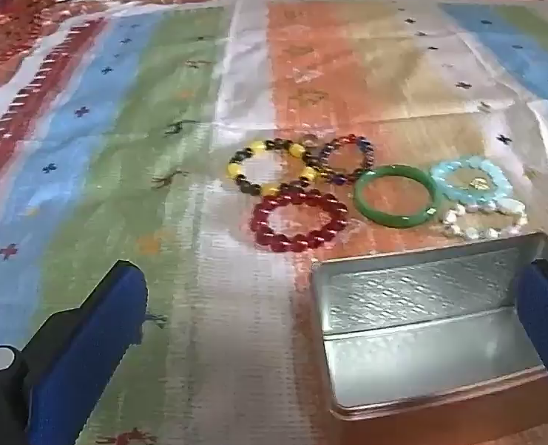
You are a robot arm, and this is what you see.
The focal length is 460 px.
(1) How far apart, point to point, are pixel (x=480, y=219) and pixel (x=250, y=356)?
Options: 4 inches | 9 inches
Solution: 9 inches
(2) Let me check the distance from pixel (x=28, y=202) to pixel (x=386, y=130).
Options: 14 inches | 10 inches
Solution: 14 inches
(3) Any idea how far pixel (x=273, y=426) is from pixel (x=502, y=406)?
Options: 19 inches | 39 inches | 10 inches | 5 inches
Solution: 5 inches
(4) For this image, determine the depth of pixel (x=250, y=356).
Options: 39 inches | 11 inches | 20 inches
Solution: 11 inches
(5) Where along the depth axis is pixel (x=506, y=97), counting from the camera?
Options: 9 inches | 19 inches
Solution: 19 inches
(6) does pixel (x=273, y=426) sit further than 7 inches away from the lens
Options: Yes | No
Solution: Yes
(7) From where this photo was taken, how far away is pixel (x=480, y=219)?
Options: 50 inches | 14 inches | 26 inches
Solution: 14 inches
